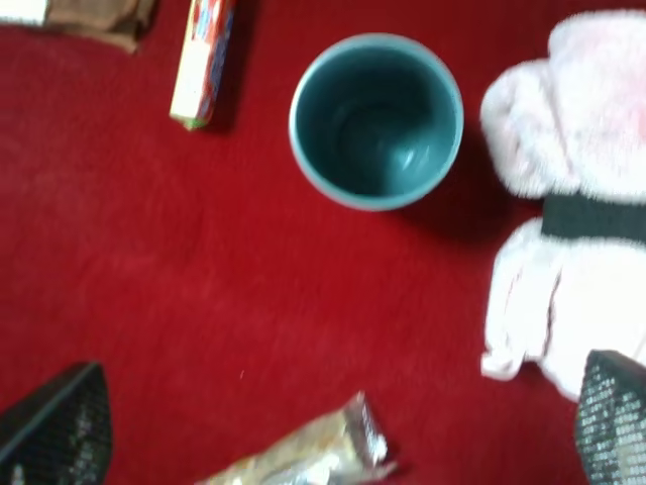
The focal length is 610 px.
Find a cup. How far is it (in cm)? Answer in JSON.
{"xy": [378, 113], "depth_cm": 36.2}
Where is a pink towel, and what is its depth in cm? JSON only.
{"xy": [563, 118], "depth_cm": 29.6}
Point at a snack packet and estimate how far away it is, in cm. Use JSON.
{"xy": [339, 449], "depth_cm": 35.2}
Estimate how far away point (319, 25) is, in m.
0.364
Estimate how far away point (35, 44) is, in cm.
37.8
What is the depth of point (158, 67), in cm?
37.3
